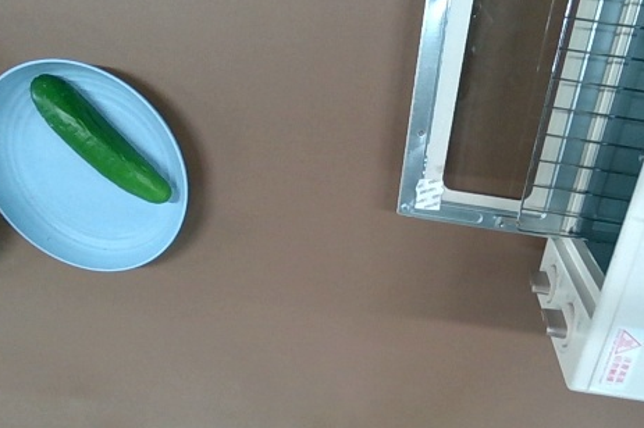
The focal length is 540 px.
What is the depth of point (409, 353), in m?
0.652
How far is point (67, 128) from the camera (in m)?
0.517
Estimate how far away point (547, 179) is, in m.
0.510
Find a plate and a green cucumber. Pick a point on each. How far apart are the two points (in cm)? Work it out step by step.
Plate: at (77, 216), depth ~ 59.5 cm
Green cucumber: at (61, 104), depth ~ 51.2 cm
Difference across the image ~ 10.6 cm
Depth difference = 59.5 - 51.2 = 8.3 cm
Total distance = sqrt(difference across the image**2 + depth difference**2) = sqrt(10.6**2 + 8.3**2) = 13.5 cm
